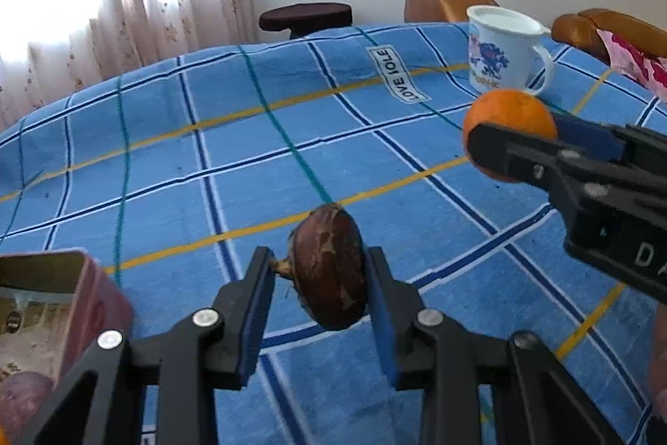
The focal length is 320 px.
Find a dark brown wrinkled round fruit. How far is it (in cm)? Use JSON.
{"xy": [330, 268], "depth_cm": 9.4}
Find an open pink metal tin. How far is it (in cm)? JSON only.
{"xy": [78, 290], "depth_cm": 11.6}
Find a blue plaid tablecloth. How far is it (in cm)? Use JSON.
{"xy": [200, 152], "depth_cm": 28.8}
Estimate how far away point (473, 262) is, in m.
0.169
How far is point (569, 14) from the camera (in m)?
1.762
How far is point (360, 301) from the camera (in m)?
0.098
